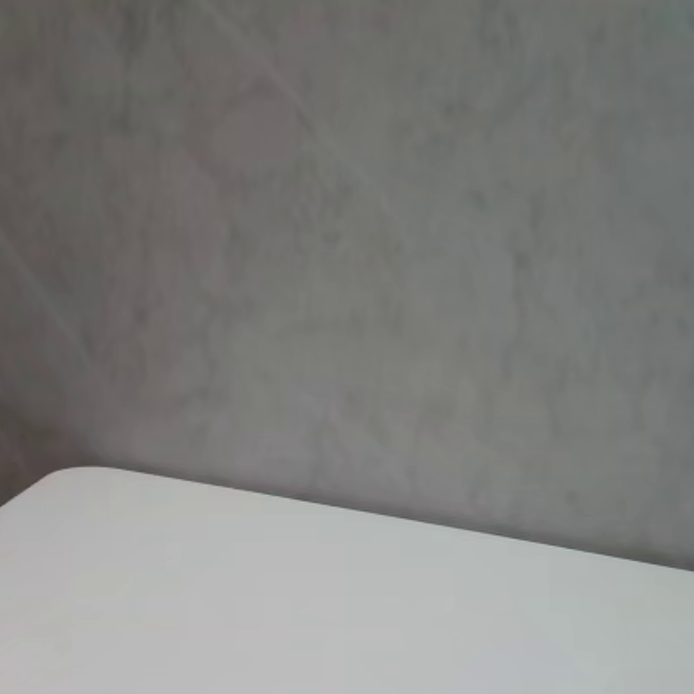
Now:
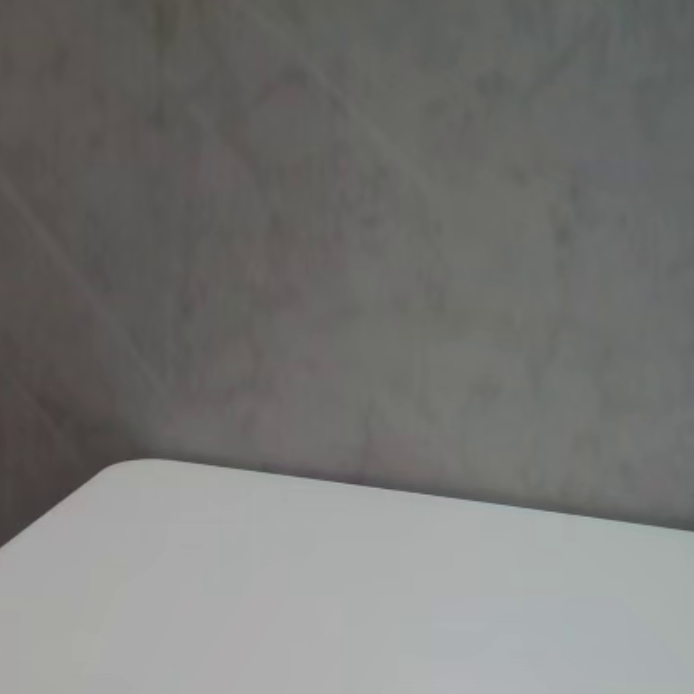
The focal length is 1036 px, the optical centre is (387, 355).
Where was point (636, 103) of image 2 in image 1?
[598, 135]
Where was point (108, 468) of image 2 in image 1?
[50, 474]
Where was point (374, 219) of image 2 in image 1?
[334, 235]
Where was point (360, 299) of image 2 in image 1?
[317, 314]
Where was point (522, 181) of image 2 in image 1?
[483, 206]
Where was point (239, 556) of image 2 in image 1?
[180, 568]
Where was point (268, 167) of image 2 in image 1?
[231, 178]
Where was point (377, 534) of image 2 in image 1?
[322, 551]
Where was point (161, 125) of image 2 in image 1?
[124, 130]
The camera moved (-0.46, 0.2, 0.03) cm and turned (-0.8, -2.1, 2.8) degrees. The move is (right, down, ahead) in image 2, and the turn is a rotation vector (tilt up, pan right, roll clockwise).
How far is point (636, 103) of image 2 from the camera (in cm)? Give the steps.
Match in image 1: (598, 135)
Lens distortion: small
With the camera's turn undone = (598, 135) rotated by (0.8, 2.1, -2.8) degrees = (627, 107)
Parallax in x = 627 - 636 = -9 px, too small to triangulate
Estimated depth ≈ 52.0 cm
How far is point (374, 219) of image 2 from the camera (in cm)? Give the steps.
Match in image 1: (334, 235)
Lens distortion: small
With the camera's turn undone = (334, 235) rotated by (0.8, 2.1, -2.8) degrees = (366, 222)
Parallax in x = 366 - 374 = -8 px, too small to triangulate
Estimated depth ≈ 55.5 cm
